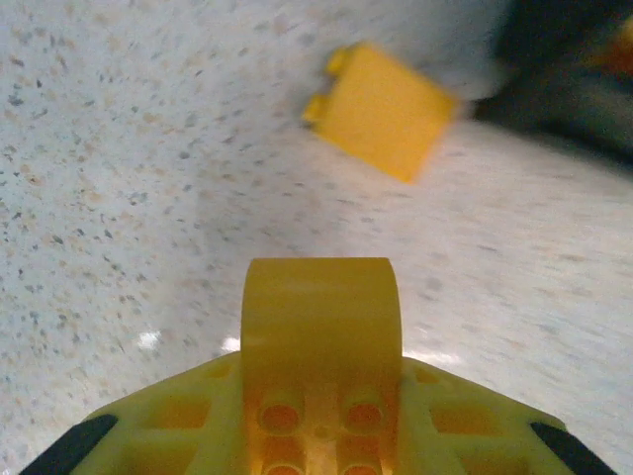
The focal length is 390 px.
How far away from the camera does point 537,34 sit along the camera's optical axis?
4.01 inches

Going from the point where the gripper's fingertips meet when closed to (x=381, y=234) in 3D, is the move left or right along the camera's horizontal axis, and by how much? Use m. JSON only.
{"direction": "right", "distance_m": 0.024}

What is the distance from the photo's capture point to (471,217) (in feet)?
0.502

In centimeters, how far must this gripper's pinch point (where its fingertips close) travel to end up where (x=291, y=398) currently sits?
1.5

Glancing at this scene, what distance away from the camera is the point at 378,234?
150 mm

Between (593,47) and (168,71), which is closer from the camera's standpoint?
(593,47)

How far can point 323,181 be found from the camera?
14.1cm

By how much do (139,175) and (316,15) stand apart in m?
0.080

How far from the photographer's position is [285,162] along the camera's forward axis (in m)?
0.137

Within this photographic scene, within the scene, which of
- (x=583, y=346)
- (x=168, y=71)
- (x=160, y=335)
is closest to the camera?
(x=168, y=71)

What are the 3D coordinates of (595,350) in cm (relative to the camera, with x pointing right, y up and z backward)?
(13.5, -5.5, -18.4)

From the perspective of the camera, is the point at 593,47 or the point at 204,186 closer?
the point at 593,47

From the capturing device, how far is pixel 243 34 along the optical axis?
0.403 ft

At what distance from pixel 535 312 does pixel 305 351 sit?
13.7 cm

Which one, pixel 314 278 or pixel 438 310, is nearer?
pixel 314 278

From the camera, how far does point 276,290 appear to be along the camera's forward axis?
3.40 inches

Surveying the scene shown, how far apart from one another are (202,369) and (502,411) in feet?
0.189

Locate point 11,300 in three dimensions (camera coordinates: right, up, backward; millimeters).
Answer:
(-113, -23, -141)

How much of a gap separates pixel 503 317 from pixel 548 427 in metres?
0.120

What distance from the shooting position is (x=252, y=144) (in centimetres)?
13.4

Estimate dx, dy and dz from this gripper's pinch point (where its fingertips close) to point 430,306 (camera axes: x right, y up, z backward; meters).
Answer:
(0.047, 0.005, -0.071)

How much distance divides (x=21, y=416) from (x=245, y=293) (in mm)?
140

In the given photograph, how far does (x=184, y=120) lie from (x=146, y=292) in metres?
0.066

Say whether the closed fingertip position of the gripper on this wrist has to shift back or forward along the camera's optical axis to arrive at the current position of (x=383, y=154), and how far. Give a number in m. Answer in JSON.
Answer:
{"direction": "forward", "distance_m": 0.032}

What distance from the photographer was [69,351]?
150mm

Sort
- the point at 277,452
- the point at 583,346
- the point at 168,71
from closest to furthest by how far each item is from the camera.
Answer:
the point at 277,452, the point at 168,71, the point at 583,346

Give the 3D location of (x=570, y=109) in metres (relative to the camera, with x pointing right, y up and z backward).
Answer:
(0.068, 0.034, -0.103)
